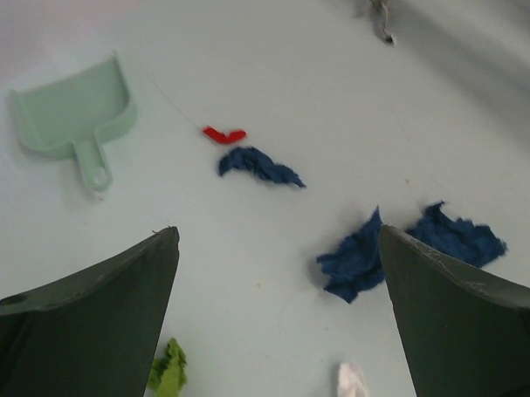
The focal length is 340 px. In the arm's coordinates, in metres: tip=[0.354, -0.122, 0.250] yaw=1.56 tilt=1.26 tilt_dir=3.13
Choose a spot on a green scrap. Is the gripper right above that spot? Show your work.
Green scrap: at (168, 377)
Going straight down, the gripper lands at: (282, 287)
Gap right in the image ≈ -0.104 m
Gap up in the image ≈ -0.083 m
Image right, in the arm's axes = (cos(yaw), sin(yaw)) = (cos(1.56), sin(1.56)) = (0.011, 1.000)
Image up, in the arm's axes = (-sin(yaw), cos(yaw)) = (-1.000, 0.011)
Move = gap right * image right + gap up * image up = -0.104 * (0.011, 1.000) + (-0.083) * (-1.000, 0.011) = (0.082, -0.105) m
New position = tip + move = (0.354, -0.122) + (0.082, -0.105) = (0.436, -0.227) m
Length of the move = sqrt(0.082^2 + (-0.105)^2) = 0.133 m
Lined up (within 0.02 m)? 0.133 >= 0.02, so no
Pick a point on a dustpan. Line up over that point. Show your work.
Dustpan: at (66, 117)
Going straight down, the gripper lands at: (282, 287)
Gap right in the image ≈ -0.276 m
Gap up in the image ≈ 0.210 m
Image right, in the arm's axes = (cos(yaw), sin(yaw)) = (cos(1.56), sin(1.56)) = (0.011, 1.000)
Image up, in the arm's axes = (-sin(yaw), cos(yaw)) = (-1.000, 0.011)
Move = gap right * image right + gap up * image up = -0.276 * (0.011, 1.000) + 0.210 * (-1.000, 0.011) = (-0.213, -0.274) m
New position = tip + move = (0.354, -0.122) + (-0.213, -0.274) = (0.141, -0.396) m
Length of the move = sqrt((-0.213)^2 + (-0.274)^2) = 0.347 m
Already lined up (within 0.02 m)? 0.347 >= 0.02, so no
